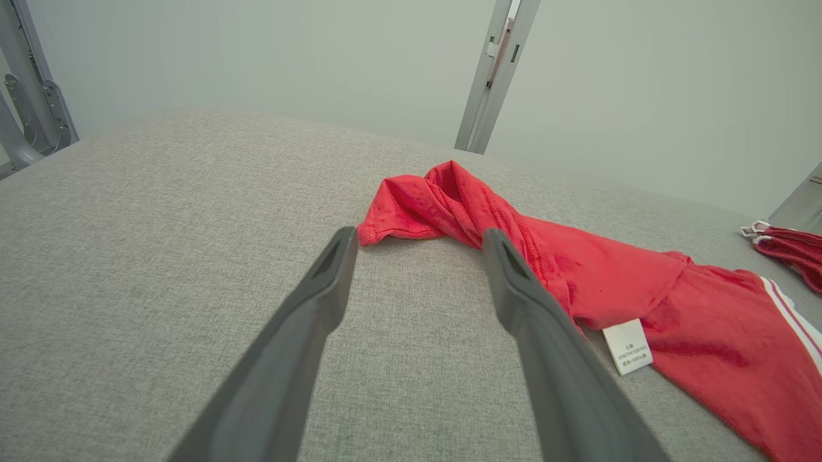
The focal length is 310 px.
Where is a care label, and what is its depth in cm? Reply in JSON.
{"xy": [626, 339], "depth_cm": 20.8}
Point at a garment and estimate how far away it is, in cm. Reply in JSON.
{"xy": [734, 344], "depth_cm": 20.6}
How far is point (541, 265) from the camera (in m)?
0.229
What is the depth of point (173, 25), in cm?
64.7
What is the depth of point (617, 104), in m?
0.727
